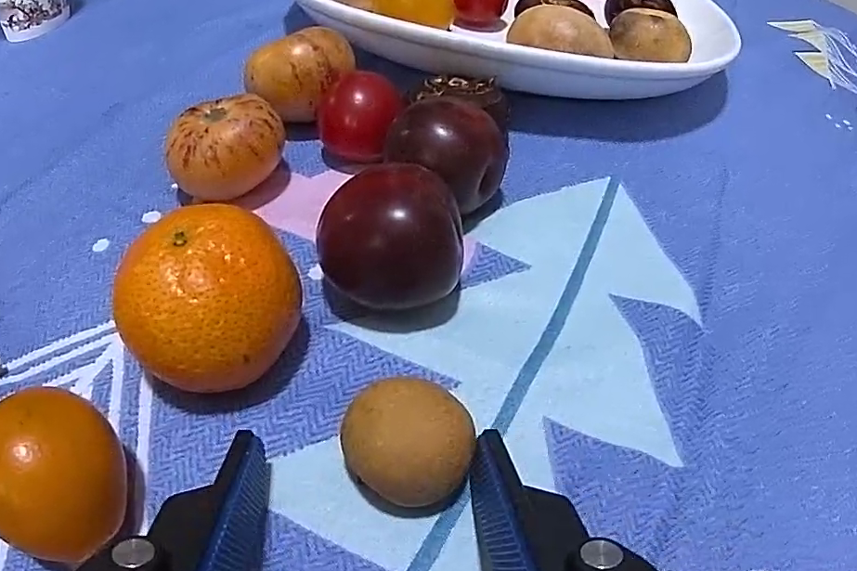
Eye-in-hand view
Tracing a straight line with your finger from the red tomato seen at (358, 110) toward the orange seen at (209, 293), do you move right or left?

Left

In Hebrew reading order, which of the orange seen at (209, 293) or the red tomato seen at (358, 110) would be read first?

The red tomato

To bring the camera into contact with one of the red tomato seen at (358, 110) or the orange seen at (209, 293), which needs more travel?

The red tomato

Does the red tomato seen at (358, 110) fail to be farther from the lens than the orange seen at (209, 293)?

No

